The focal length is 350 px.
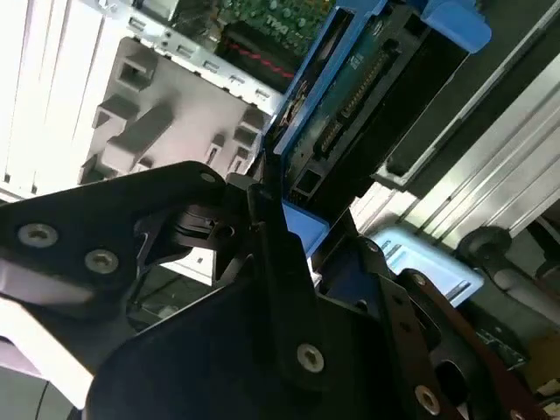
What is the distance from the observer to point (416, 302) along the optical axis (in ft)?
0.36

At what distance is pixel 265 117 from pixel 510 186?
372mm

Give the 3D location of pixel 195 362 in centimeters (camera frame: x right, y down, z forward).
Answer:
(-1.5, 2.7, 6.1)

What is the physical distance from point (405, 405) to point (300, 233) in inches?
2.61

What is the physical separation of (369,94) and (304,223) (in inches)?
1.86

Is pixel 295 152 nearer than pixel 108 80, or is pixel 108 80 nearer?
pixel 295 152

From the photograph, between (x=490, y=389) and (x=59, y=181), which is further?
(x=59, y=181)

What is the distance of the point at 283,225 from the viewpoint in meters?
0.10

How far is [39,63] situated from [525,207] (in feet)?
2.32

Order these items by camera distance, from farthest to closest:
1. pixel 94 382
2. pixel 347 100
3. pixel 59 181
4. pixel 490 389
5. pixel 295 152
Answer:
pixel 59 181 > pixel 295 152 > pixel 347 100 > pixel 490 389 > pixel 94 382

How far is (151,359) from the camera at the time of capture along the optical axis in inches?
2.28

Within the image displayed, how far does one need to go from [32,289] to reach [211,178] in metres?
0.06

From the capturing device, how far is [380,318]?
0.287ft

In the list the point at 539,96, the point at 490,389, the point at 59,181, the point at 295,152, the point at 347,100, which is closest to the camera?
the point at 490,389

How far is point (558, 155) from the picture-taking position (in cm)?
47.6

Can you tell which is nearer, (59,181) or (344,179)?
(344,179)

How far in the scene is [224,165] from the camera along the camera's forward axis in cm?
49.0

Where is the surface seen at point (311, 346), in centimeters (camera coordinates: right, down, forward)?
(0.6, 2.6, 6.6)

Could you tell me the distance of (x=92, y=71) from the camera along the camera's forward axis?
437mm

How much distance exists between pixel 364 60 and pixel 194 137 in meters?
0.39

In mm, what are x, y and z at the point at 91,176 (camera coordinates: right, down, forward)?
(-256, -44, 473)

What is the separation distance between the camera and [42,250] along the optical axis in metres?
0.06

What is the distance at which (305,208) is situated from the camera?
0.13m
